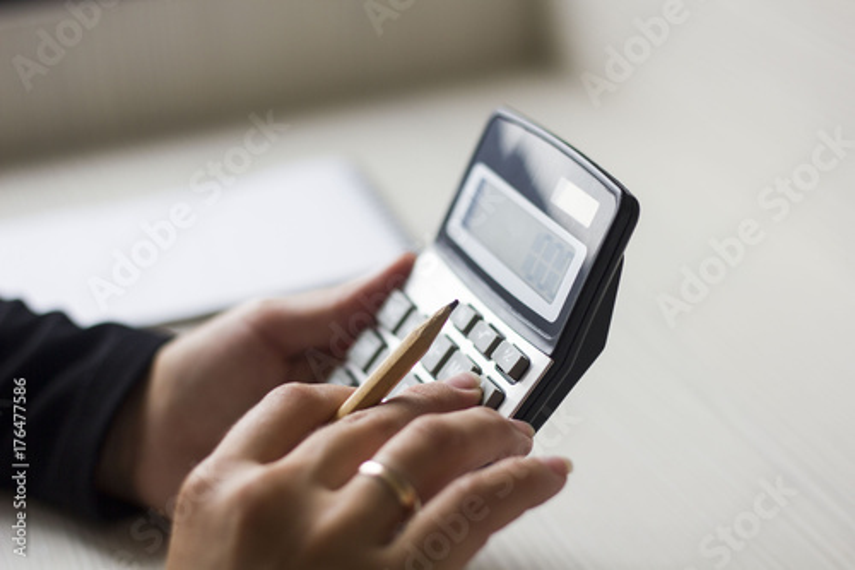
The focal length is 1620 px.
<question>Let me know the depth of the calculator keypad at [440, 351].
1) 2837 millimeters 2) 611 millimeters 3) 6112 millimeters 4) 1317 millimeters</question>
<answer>2)</answer>
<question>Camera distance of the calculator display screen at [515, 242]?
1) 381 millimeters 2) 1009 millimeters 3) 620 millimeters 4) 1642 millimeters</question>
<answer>3)</answer>
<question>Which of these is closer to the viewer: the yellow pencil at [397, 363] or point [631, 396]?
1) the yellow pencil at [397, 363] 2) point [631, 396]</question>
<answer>1)</answer>
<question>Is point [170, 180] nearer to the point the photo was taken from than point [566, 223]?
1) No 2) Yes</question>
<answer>1)</answer>
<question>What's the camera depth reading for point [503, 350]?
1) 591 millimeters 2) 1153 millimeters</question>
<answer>1)</answer>
